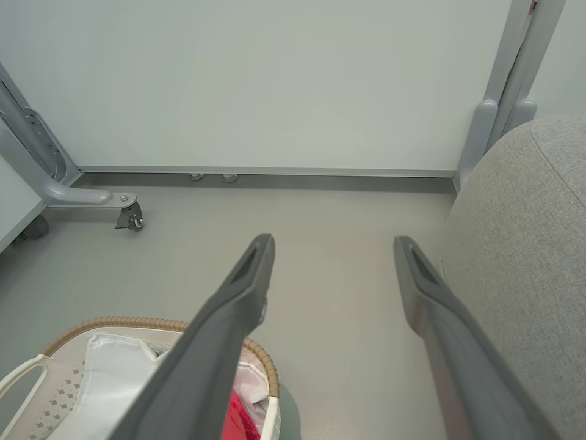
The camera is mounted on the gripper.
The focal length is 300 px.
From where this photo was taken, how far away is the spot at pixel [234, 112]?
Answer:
61.3 cm
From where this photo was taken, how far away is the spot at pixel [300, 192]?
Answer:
74.6 cm
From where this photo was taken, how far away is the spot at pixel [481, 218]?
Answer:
29.5 cm
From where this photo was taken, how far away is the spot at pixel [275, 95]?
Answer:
57.3 cm
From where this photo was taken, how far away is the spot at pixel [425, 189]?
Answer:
69.5 cm
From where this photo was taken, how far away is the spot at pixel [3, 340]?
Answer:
56.4 cm
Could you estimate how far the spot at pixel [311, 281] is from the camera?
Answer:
56.1 cm
